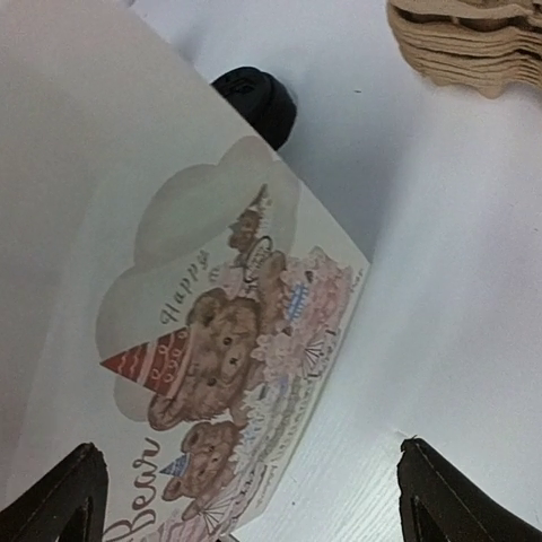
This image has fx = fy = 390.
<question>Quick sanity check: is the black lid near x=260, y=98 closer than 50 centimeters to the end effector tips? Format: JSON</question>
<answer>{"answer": true}</answer>
